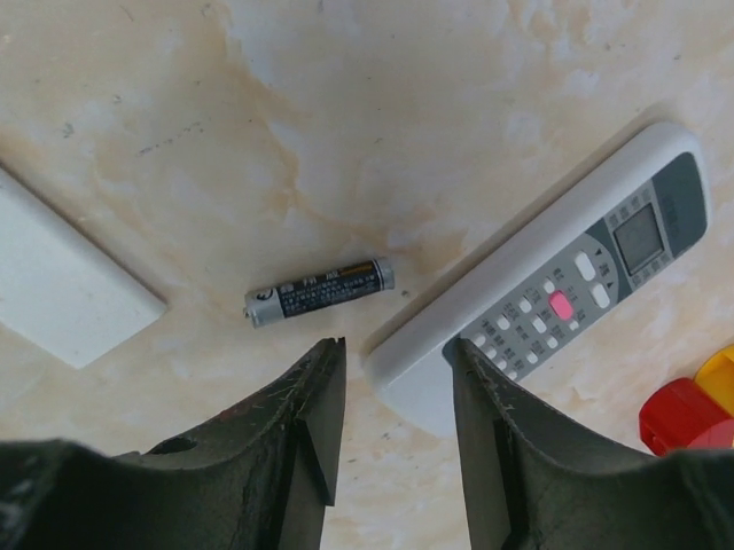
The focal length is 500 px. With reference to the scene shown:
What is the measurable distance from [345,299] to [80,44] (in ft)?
0.286

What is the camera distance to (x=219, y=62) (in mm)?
108

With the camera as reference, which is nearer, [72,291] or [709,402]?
[72,291]

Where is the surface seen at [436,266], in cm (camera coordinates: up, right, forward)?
(0.3, 2.3, 16.0)

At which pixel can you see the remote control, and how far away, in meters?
(564, 300), 0.163 meters

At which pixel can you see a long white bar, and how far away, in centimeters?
[25,252], 11.6 centimeters

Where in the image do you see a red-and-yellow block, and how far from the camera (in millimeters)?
(725, 401), 256 millimeters

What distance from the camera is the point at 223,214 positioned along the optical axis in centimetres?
12.8

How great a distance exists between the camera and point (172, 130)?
0.371ft

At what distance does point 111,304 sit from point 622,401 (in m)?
0.250

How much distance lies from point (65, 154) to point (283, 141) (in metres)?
0.046

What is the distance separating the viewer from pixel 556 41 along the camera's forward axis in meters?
0.129

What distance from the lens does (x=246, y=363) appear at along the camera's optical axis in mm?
158

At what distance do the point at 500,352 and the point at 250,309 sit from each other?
0.282 feet

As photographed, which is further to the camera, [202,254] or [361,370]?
[361,370]

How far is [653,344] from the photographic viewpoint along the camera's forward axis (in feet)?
0.773

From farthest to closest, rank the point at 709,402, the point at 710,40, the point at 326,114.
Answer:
the point at 709,402, the point at 710,40, the point at 326,114

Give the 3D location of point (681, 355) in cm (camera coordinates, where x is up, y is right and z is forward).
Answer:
(-4.4, 17.1, 25.4)

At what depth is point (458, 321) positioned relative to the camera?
15.7cm

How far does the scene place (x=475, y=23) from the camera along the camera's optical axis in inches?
4.71
